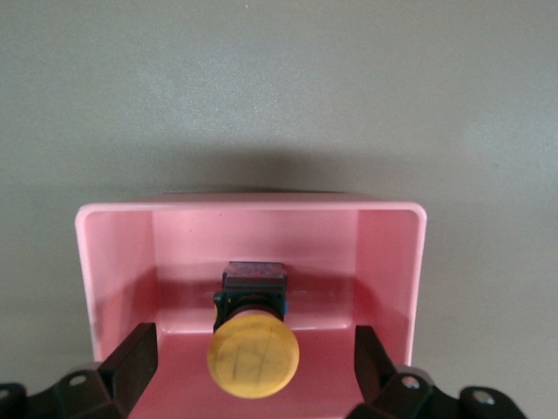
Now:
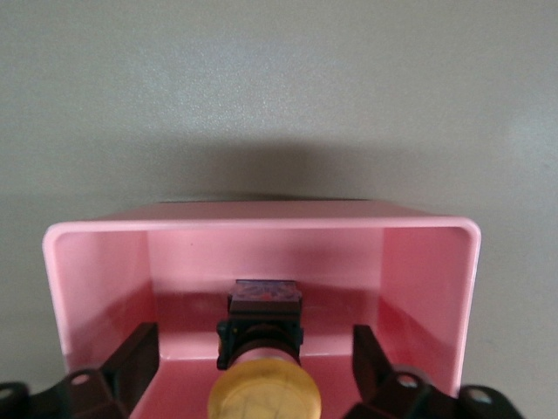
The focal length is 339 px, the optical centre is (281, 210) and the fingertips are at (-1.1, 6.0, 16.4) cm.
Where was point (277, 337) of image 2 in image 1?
[264, 303]
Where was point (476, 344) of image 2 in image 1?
[439, 320]
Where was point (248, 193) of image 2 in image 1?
[240, 186]
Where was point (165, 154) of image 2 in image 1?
[169, 151]
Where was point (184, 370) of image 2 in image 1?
[184, 341]
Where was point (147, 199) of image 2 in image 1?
[153, 190]
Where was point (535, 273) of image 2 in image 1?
[489, 258]
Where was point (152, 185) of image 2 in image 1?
[157, 178]
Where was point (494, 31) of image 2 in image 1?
[450, 50]
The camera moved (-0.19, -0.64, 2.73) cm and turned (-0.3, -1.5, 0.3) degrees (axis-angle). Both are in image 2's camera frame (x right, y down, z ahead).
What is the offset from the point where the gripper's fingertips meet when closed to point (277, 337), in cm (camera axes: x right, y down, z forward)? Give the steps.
Match in image 1: (264, 303)
Lens distortion: small
Corrected for the turn = (264, 303) rotated by (0.3, 1.5, -0.3) degrees = (273, 301)
Parallax in y = 301 - 337 = -36 px
Pixels from centre = 301 - 210 = 91 px
Depth = (focal length * move down - pixels from centre * move ahead) / parallax = (339 * (-0.64) - 91 * 2.73) / (-36) = (-216.96 - 248.43) / (-36) = -465.39 / (-36) = 12.9 cm
Right of the camera = (x - centre x) * depth / focal length = (277 - 281) * 12.9 / 339 = -0.2 cm
Down from the camera = (y - centre y) * depth / focal length = (337 - 210) * 12.9 / 339 = 4.8 cm
From the fingertips = (right, down, depth) - fingertips = (-0.2, 4.8, 12.9) - (-1.1, 6.0, 16.4) = (0.9, -1.2, -3.5) cm
Is that point where the fingertips would close? maybe
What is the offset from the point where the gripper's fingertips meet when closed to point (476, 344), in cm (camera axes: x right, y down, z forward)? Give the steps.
Match in image 1: (439, 320)
Lens distortion: small
Corrected for the turn = (439, 320) rotated by (0.3, 1.5, -0.3) degrees = (450, 319)
Parallax in x = 450 - 476 = -26 px
Pixels from centre = 450 - 281 = 169 px
Depth = (focal length * move right - pixels from centre * move ahead) / parallax = (339 * (-0.19) - 169 * 2.73) / (-26) = (-64.41 - 461.37) / (-26) = -525.78 / (-26) = 20.2 cm
Right of the camera ~ 11.8 cm
Down from the camera ~ 8.1 cm
From the fingertips = (right, down, depth) - fingertips = (11.8, 8.1, 20.2) - (-1.1, 6.0, 16.4) = (12.9, 2.1, 3.8) cm
Is that point where the fingertips would close? no
